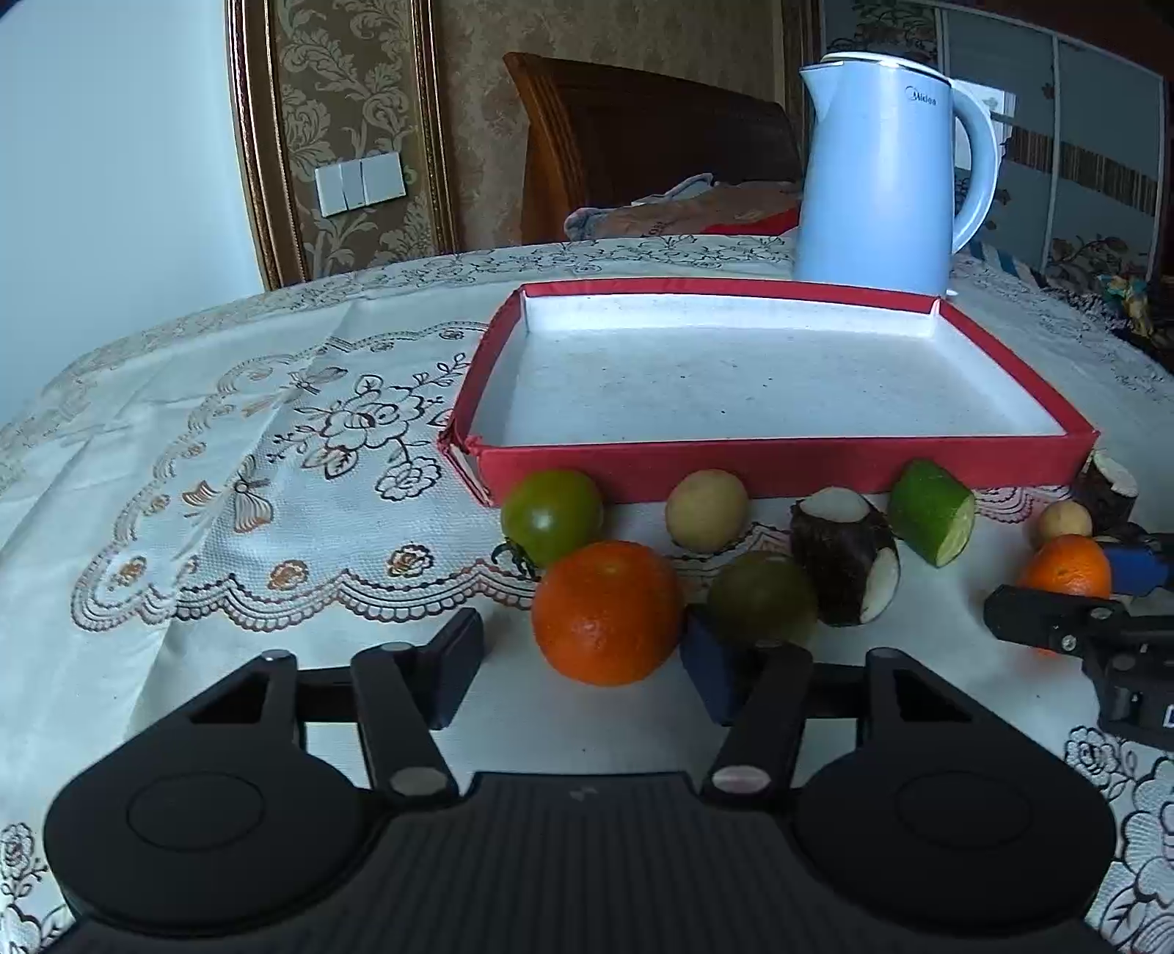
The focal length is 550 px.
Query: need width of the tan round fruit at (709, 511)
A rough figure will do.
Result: About 3 centimeters, judging by the image.
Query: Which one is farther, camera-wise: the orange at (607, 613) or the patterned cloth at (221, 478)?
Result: It's the patterned cloth.
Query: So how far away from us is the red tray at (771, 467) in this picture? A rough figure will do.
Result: 20 centimeters, roughly.
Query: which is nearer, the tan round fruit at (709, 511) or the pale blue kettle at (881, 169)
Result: The nearer one is the tan round fruit.
